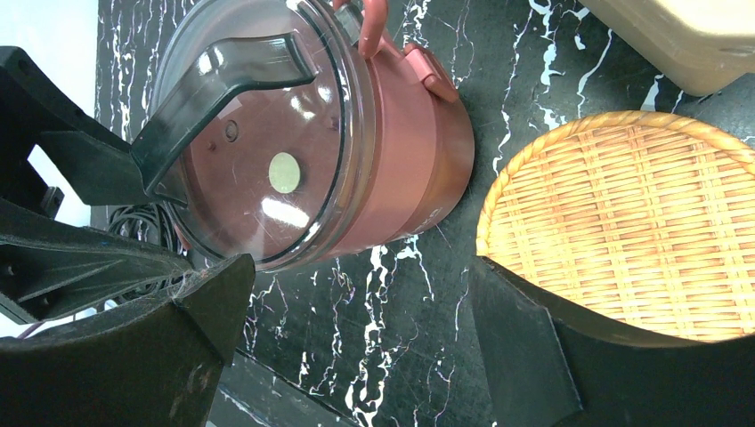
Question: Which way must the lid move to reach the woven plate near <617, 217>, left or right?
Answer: right

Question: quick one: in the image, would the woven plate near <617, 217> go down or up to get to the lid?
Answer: up

